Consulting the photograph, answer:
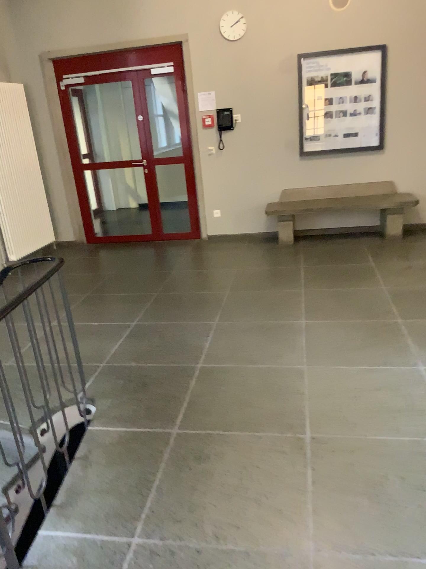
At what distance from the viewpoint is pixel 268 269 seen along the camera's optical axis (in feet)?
15.6

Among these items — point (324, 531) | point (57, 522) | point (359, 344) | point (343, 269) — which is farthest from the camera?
point (343, 269)

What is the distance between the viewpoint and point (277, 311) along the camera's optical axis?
3791 millimetres

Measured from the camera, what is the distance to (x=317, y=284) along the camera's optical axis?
13.9 ft

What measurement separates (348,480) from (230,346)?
1.41 metres

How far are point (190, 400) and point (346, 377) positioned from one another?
93cm

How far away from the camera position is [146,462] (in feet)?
7.49

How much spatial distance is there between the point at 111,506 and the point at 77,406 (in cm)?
53

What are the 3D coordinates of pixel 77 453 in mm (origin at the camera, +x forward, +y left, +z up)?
(2381, 680, -885)

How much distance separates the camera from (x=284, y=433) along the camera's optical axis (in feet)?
7.80

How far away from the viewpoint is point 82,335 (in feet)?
12.1

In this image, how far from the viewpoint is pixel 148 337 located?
3564 millimetres

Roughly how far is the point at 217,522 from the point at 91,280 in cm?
346

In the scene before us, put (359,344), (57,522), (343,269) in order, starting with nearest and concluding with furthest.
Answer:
1. (57,522)
2. (359,344)
3. (343,269)

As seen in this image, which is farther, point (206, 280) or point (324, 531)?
point (206, 280)

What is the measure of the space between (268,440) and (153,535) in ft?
2.39

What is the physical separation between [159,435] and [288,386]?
0.81 metres

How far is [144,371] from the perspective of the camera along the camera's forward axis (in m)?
3.11

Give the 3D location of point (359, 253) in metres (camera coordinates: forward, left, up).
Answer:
(4.89, -1.53, 0.26)

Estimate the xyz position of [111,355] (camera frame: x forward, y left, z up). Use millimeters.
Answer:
(3340, 718, -548)

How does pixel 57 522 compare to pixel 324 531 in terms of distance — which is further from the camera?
pixel 57 522

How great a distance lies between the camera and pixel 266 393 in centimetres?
273
